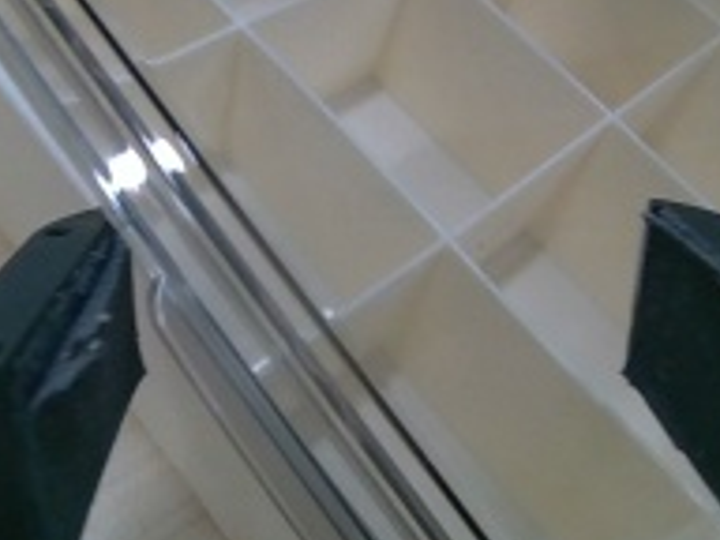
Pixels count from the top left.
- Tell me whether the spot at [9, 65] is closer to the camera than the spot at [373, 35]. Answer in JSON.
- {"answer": true}
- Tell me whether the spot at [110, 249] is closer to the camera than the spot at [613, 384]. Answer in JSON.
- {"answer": true}
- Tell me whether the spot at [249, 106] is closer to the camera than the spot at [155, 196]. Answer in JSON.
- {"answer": false}
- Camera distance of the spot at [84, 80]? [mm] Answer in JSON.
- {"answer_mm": 90}
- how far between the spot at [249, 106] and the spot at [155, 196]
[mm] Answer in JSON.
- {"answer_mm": 97}
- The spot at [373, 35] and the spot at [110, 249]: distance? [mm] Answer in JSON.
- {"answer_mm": 141}
